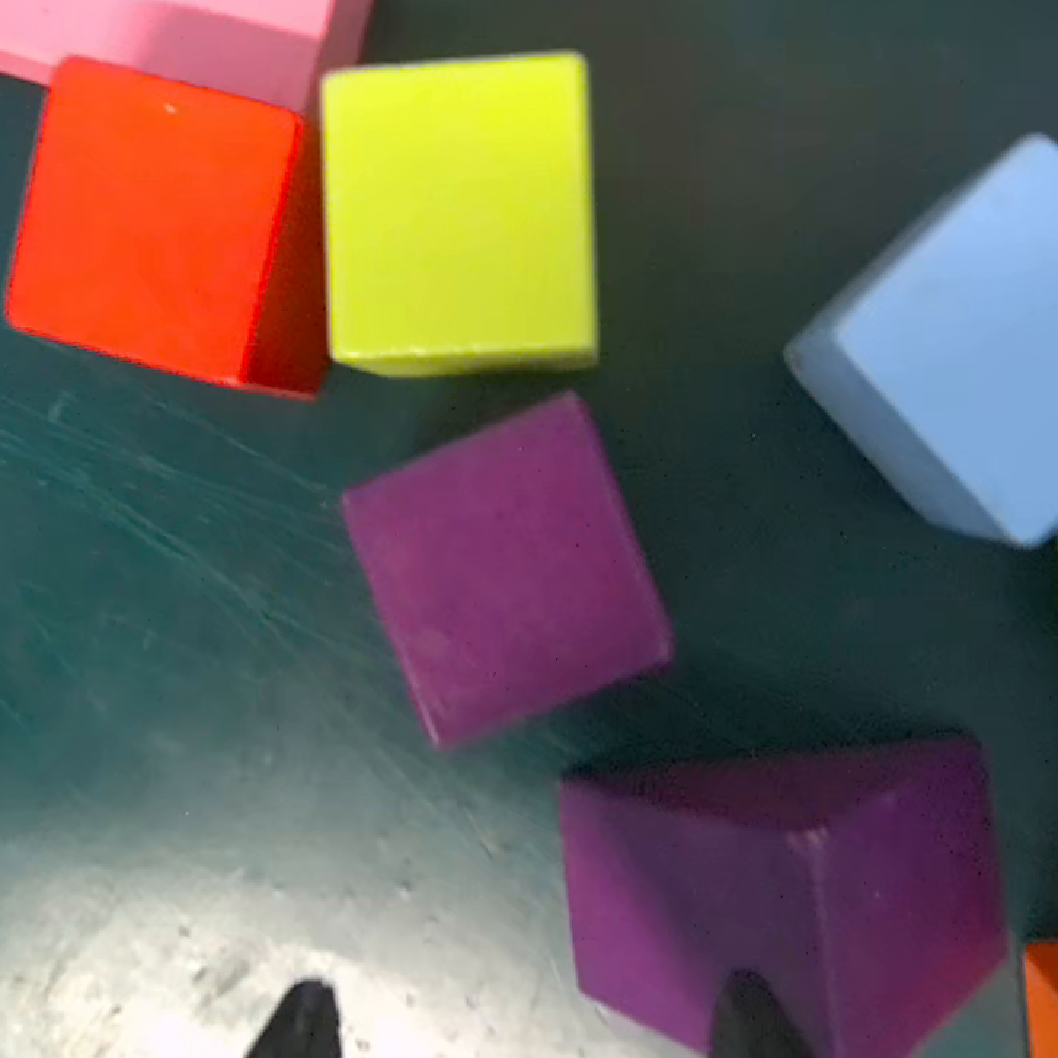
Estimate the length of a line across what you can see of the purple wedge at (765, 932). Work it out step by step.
Physical span ≈ 5.7 cm
Opposite edges: (572, 952), (1003, 909)
Apparent span = √((1003 - 572)² + (952 - 909)²) = 433 px
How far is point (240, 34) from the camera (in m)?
0.123
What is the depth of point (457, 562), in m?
0.109
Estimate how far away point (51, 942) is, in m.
0.143
